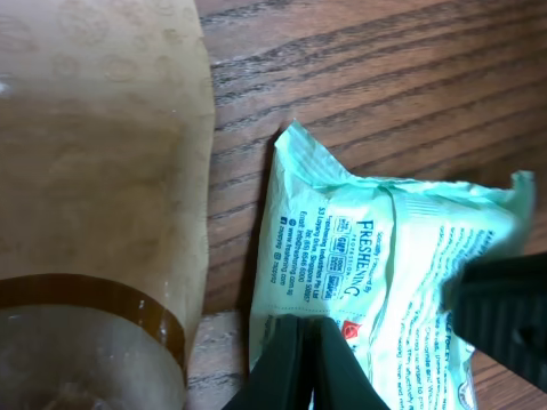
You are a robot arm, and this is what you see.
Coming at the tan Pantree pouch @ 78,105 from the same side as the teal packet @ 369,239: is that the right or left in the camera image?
right
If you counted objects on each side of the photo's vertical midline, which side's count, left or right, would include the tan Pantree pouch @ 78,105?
left
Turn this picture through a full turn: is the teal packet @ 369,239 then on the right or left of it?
right
